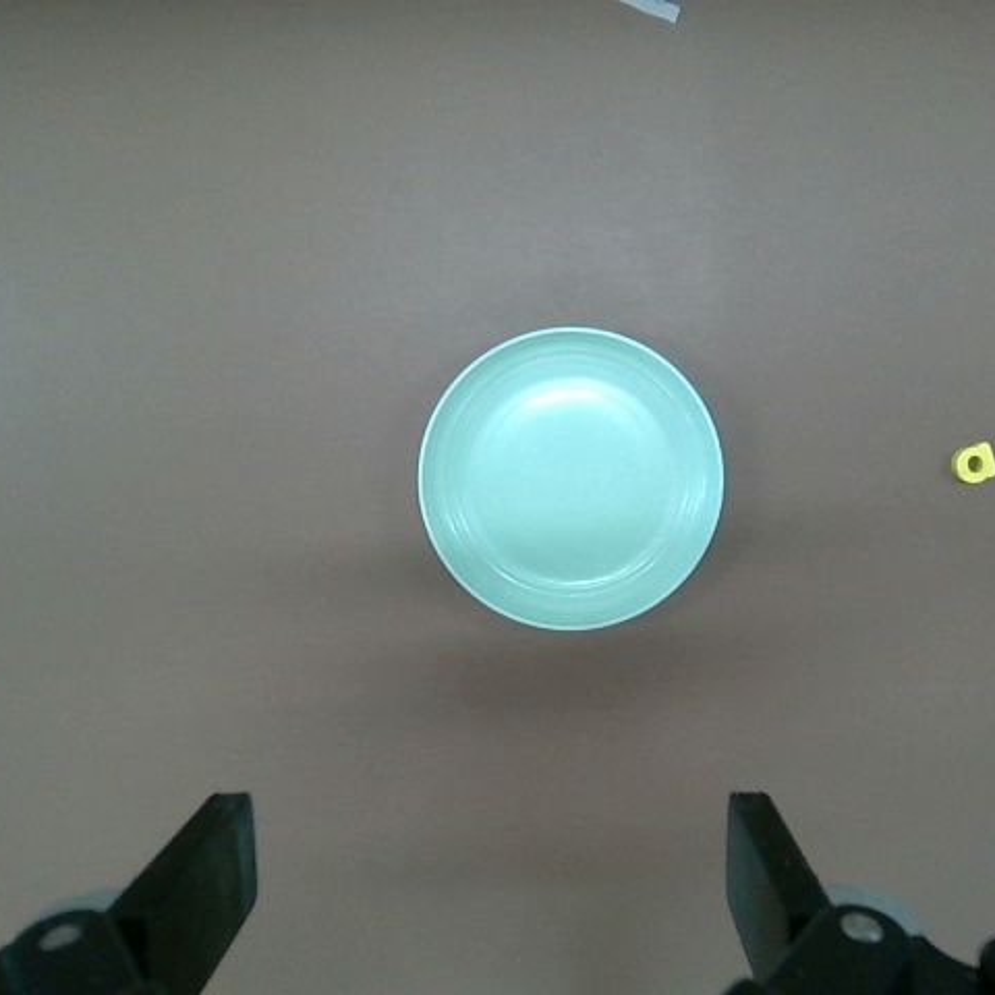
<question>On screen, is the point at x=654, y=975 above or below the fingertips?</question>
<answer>The point at x=654, y=975 appears below the fingertips in the camera image.</answer>
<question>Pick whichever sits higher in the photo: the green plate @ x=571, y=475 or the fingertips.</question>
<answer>The green plate @ x=571, y=475 is higher in the photo.</answer>
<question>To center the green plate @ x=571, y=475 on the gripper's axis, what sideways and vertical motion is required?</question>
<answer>Before approaching the green plate, the arm must first move 2.8cm right and 5.0cm up.</answer>
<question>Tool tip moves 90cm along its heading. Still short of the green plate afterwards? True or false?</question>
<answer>false</answer>
